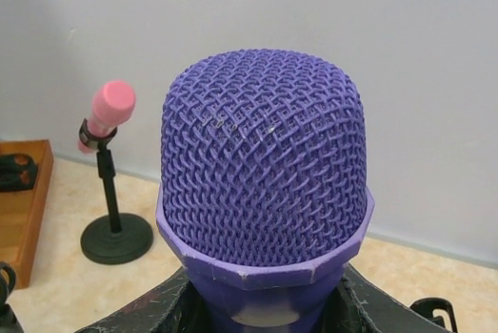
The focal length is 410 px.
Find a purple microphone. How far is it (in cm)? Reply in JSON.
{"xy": [265, 200], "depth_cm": 7.8}
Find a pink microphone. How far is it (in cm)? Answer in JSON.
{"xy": [113, 98], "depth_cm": 45.6}
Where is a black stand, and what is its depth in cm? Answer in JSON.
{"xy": [116, 237], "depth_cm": 65.8}
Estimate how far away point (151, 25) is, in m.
0.683
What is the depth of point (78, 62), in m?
0.754
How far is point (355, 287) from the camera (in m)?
0.102
